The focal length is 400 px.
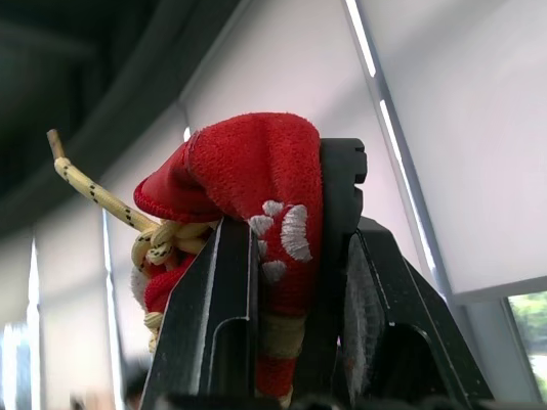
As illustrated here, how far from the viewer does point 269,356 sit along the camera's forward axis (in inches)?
3.48

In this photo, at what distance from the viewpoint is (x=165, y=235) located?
102 millimetres

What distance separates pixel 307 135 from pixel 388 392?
0.05m

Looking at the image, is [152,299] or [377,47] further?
[377,47]

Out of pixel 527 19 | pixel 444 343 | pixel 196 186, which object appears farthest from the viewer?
pixel 527 19

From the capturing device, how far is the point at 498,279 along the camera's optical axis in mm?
920

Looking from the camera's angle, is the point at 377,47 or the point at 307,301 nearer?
the point at 307,301

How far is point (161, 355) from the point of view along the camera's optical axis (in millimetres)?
61

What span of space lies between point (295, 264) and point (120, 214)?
0.253ft

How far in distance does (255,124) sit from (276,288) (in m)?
0.04

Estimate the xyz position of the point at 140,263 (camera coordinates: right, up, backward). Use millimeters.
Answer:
(-36, -16, -108)

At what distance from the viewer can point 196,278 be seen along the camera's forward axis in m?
0.07

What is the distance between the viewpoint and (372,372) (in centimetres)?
6.8

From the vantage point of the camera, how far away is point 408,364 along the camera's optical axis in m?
0.07

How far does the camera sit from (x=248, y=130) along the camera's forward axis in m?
0.09

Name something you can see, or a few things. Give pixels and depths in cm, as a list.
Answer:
- red shoe (247, 181): 8.2 cm

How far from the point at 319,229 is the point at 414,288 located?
21mm

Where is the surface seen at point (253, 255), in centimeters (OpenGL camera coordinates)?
(-0.4, -0.9, -7.6)
